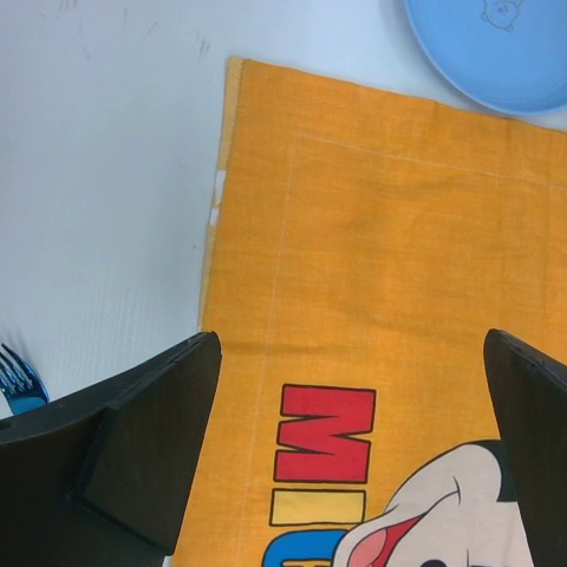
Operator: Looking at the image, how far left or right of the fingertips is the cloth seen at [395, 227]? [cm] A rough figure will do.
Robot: Right: 3 centimeters.
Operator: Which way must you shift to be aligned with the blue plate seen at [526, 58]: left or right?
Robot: Right.
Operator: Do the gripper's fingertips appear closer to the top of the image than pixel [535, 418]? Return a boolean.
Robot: True.
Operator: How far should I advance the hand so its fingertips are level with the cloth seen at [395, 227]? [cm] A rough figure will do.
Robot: 19 centimeters.
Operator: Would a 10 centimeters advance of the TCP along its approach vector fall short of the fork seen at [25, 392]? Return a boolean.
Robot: False
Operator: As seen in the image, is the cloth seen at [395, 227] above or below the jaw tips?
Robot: Above.
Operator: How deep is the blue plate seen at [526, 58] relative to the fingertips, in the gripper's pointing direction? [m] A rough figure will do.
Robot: 0.32 meters.
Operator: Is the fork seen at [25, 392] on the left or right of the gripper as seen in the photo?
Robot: Left.
